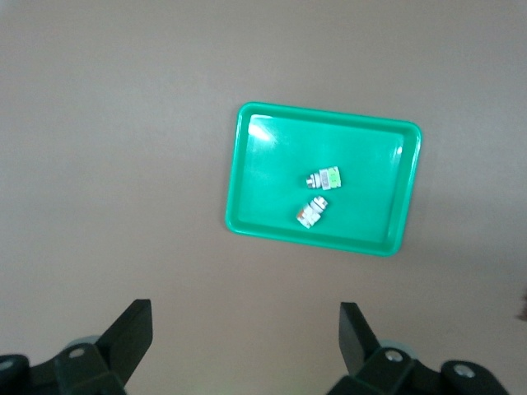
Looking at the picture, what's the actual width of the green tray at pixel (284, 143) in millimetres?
Approx. 337mm.
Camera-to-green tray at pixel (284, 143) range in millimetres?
Approx. 616mm.
